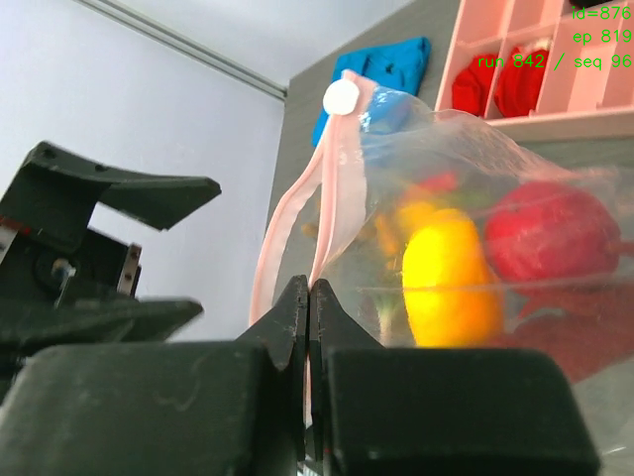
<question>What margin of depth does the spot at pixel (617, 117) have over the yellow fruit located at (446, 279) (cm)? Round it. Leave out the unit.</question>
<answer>11</answer>
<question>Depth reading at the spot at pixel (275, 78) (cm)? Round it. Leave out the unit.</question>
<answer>103</answer>
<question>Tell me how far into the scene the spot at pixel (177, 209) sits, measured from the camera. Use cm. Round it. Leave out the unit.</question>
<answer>28</answer>
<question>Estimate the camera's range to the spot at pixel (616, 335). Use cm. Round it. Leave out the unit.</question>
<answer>32</answer>
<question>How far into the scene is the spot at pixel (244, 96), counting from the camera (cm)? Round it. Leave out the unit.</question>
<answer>101</answer>
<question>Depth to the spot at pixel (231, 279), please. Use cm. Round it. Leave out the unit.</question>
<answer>98</answer>
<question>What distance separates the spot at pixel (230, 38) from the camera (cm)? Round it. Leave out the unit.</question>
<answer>89</answer>
